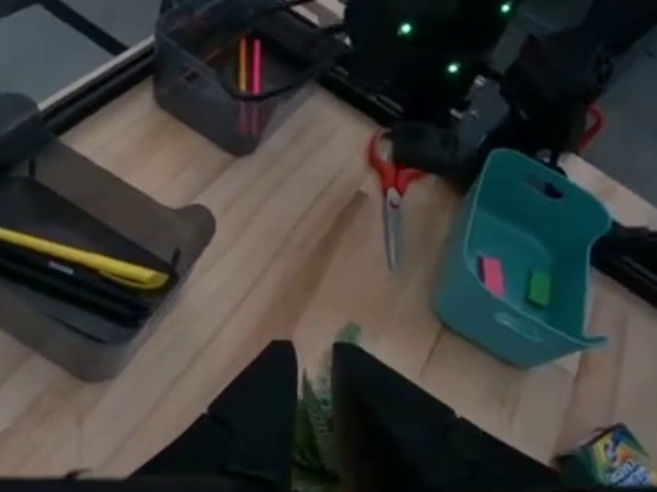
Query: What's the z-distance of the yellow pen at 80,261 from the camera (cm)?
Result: 42.5
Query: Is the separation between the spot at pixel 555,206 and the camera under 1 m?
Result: yes
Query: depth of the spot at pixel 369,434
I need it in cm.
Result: 8.0
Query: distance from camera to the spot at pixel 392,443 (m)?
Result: 0.071
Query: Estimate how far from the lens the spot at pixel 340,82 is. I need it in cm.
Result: 69.6
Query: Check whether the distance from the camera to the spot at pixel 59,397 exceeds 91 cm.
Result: no
